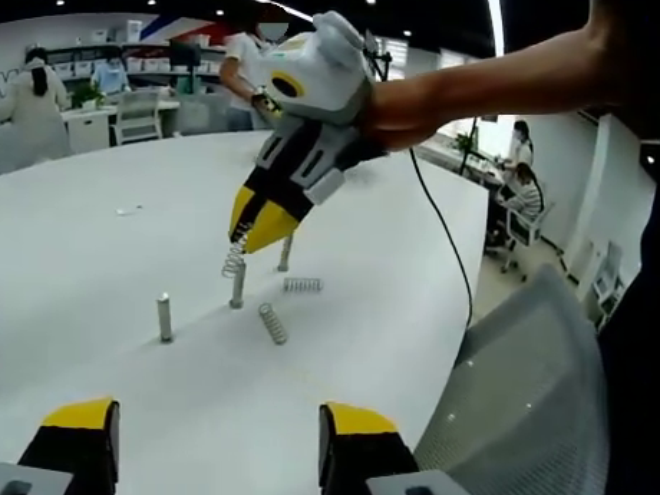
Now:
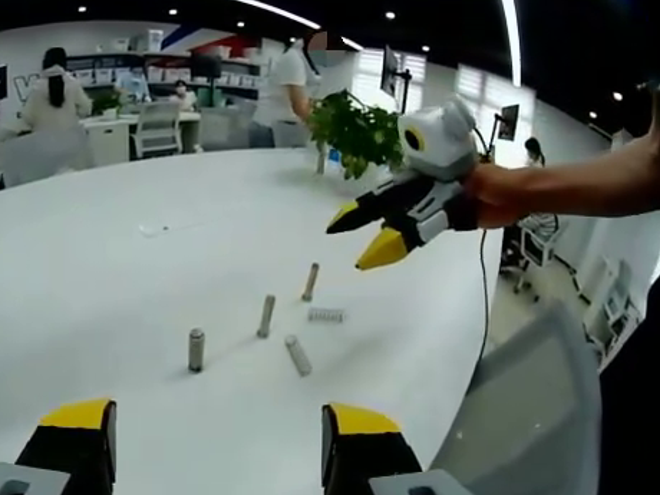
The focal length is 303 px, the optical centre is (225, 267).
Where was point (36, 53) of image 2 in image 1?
[15, 49]
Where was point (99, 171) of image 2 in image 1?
[77, 158]
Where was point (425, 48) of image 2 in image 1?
[406, 32]
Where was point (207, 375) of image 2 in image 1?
[178, 344]
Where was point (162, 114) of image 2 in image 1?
[141, 103]
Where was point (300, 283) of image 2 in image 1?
[275, 254]
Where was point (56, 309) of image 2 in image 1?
[30, 289]
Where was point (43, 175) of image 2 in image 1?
[22, 166]
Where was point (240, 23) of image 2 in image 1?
[219, 11]
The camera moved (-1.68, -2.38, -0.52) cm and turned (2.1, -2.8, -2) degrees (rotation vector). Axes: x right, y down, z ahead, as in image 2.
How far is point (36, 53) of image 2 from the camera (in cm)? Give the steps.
In image 1: (15, 49)
Lens distortion: too large to triangulate
Depth ≈ 358.3 cm
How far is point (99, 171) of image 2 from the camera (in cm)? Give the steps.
In image 1: (77, 158)
Lens distortion: too large to triangulate
Depth ≈ 97.3 cm
